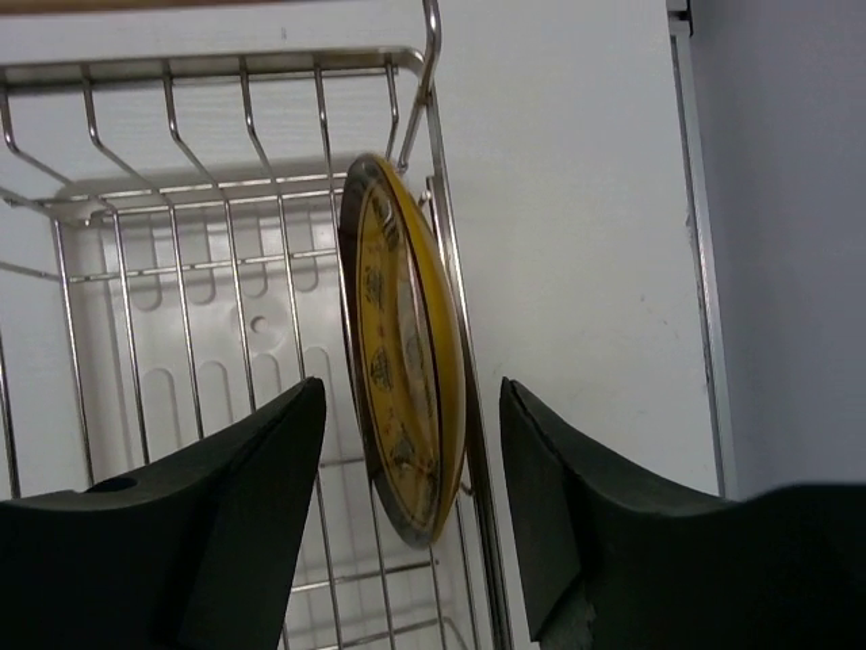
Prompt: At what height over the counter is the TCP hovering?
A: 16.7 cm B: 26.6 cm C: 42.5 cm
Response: A

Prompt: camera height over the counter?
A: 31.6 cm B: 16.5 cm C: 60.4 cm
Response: A

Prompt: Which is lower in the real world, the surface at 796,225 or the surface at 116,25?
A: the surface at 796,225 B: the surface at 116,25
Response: B

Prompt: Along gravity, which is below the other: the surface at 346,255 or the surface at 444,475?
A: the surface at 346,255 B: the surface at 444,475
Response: A

